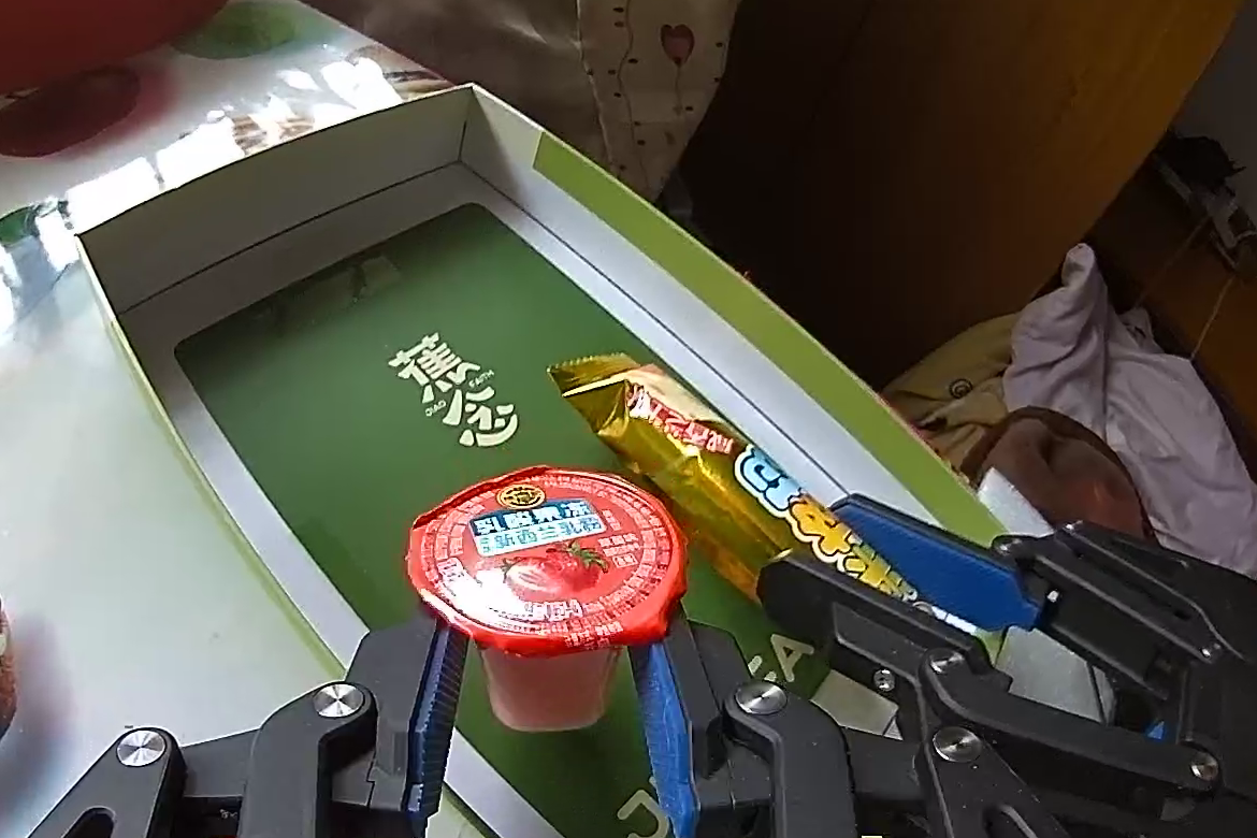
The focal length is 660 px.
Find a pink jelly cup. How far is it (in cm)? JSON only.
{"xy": [554, 569], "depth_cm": 10.2}
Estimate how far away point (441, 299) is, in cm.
20.4
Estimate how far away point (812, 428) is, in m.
0.191
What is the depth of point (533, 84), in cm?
52.3
